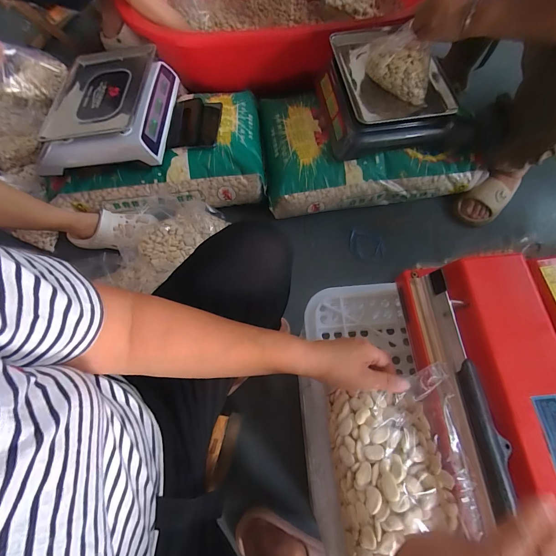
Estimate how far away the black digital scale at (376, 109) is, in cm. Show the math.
Opposite edges: (318, 92), (452, 93)
Actual span ≈ 34.4 cm
Span in pixels = √((452 − 318)² + (93 − 92)²) = 134 px
Focal length ≈ 300 px
Depth = focal length × actual span / span in pixels = 300 × 34.4 / 134 = 77.0 cm
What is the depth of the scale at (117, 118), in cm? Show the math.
Opposite edges: (47, 114), (173, 113)
Actual span ≈ 32.8 cm
Span in pixels = √((173 − 47)² + (114 − 113)²) = 126 px
Depth = focal length × actual span / span in pixels = 300 × 32.8 / 126 = 78.1 cm
